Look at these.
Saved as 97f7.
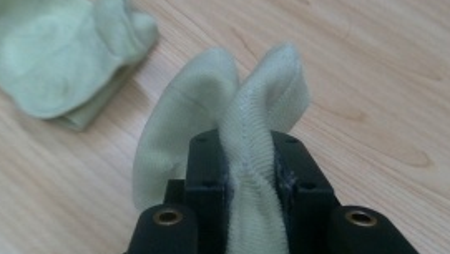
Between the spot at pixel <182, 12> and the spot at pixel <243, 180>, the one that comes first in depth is the spot at pixel <243, 180>.
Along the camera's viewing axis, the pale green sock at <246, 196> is 8.3 cm out.
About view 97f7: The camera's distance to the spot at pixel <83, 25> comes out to 20.3 cm.
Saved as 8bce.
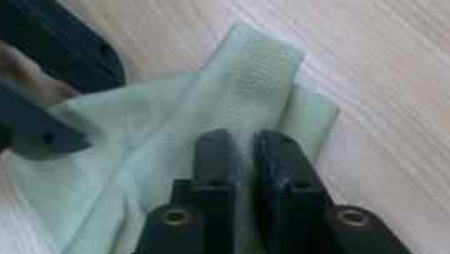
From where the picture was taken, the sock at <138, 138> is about 9.8 cm away.
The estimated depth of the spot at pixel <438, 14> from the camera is 14.3 cm.
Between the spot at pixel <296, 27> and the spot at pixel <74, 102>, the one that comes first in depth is the spot at pixel <74, 102>.
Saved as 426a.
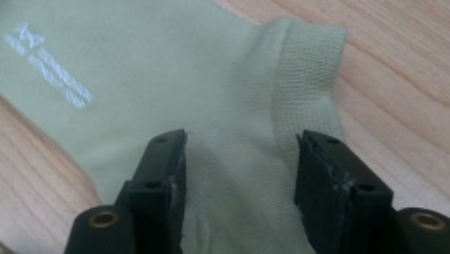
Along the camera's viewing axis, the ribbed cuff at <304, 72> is 10.5 cm out.
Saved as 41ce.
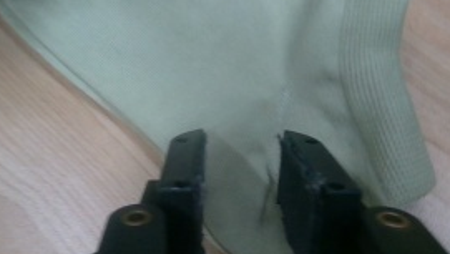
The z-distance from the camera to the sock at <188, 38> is 12.7 cm.
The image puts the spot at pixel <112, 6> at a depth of 14.1 cm.
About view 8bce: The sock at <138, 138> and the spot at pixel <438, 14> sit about 12.3 cm from each other.
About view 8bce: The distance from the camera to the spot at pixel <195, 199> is 7.1 cm.
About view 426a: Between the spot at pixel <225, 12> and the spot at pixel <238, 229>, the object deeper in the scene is the spot at pixel <225, 12>.
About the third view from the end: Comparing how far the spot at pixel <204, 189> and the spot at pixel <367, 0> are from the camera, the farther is the spot at pixel <367, 0>.
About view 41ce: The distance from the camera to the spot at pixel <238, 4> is 13.1 cm.
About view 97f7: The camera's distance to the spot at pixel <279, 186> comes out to 8.5 cm.
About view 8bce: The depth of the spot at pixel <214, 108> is 9.3 cm.
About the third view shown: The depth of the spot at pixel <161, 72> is 12.8 cm.
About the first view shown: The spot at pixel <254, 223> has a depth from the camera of 8.0 cm.
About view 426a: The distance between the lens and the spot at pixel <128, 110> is 12.1 cm.
